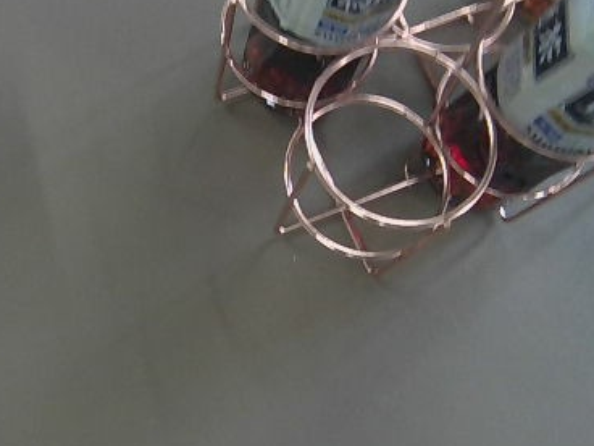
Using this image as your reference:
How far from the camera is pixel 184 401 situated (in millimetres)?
403

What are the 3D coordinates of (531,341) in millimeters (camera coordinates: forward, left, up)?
(447, -133, -68)

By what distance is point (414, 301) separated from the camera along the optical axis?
1.450 ft

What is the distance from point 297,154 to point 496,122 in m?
0.133

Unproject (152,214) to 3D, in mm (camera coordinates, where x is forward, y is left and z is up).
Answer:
(430, 84, 5)

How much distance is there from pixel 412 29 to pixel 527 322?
0.633ft

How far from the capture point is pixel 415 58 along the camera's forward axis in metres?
0.484

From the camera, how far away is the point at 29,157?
1.397 ft

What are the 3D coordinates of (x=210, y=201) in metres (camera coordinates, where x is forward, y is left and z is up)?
(0.438, 0.051, 0.013)

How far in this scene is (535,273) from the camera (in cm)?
45.9

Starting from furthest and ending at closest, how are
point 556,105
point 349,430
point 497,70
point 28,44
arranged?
1. point 28,44
2. point 349,430
3. point 497,70
4. point 556,105

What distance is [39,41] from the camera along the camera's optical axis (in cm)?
44.6

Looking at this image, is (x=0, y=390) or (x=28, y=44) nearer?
(x=0, y=390)

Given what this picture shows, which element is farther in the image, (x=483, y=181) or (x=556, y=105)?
(x=483, y=181)

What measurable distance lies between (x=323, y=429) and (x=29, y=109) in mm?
251

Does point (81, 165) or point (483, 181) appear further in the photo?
point (81, 165)

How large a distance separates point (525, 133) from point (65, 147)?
251mm

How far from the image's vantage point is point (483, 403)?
17.03 inches

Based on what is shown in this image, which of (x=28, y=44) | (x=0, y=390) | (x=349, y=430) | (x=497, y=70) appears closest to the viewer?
(x=497, y=70)

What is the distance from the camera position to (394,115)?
1.548ft

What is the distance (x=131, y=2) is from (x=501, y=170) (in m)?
0.244

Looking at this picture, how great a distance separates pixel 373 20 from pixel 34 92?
0.215 m

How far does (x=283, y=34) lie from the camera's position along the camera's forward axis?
0.356 m
